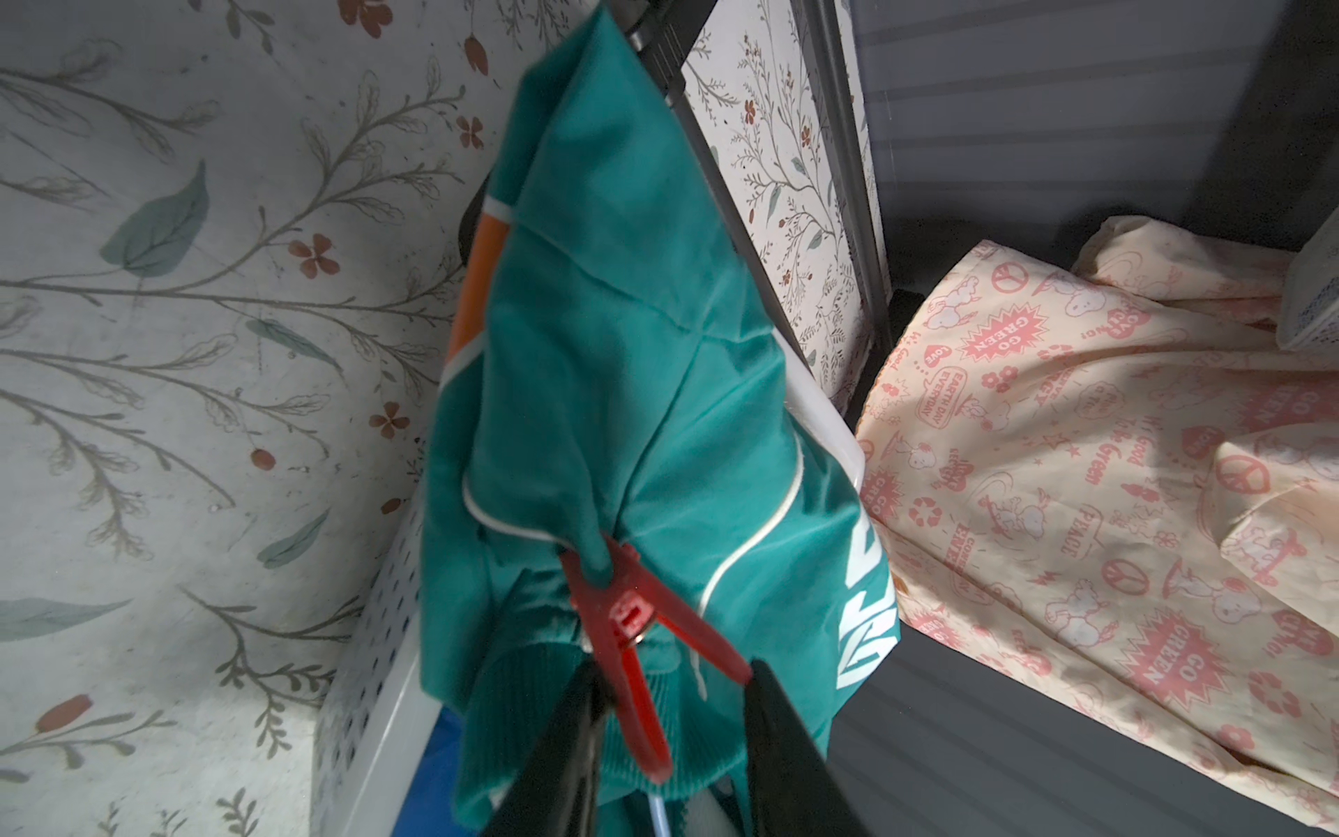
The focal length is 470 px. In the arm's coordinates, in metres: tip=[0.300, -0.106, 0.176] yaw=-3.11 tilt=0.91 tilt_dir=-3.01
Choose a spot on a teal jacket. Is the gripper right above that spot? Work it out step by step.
Teal jacket: pixel (616, 420)
Spot straight below the gripper: (578, 617)
Error right in the image ≈ 0.013 m
Error up in the image ≈ 0.044 m
Image right, in the arm's axes = (cos(yaw), sin(yaw)) = (cos(-3.11), sin(-3.11)) = (-1.000, -0.032)
Image up, in the arm's axes = (-sin(yaw), cos(yaw)) = (0.032, -1.000)
Move = error right · image right + error up · image up = 0.013 · (-1.000, -0.032) + 0.044 · (0.032, -1.000) = (-0.012, -0.044) m
Target = tip + move = (0.300, -0.106) + (-0.012, -0.044) = (0.288, -0.150) m
Length of the move = √((-0.012)² + (-0.044)²) = 0.046 m
Lined up (within 0.02 m)? 0.046 ≥ 0.02, so no
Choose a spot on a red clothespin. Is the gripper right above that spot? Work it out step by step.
Red clothespin: pixel (616, 612)
Spot straight below the gripper: (578, 617)
Error right in the image ≈ -0.005 m (measured in the arm's xy plane; from this camera angle, the point appears right of the landing spot)
Error up in the image ≈ 0.015 m
Image right, in the arm's axes = (cos(yaw), sin(yaw)) = (cos(-3.11), sin(-3.11)) = (-1.000, -0.032)
Image up, in the arm's axes = (-sin(yaw), cos(yaw)) = (0.032, -1.000)
Move = error right · image right + error up · image up = -0.005 · (-1.000, -0.032) + 0.015 · (0.032, -1.000) = (0.005, -0.015) m
Target = tip + move = (0.300, -0.106) + (0.005, -0.015) = (0.305, -0.121) m
Length of the move = √(0.005² + (-0.015)²) = 0.016 m
Lined up (within 0.02 m)? 0.016 < 0.02, so yes
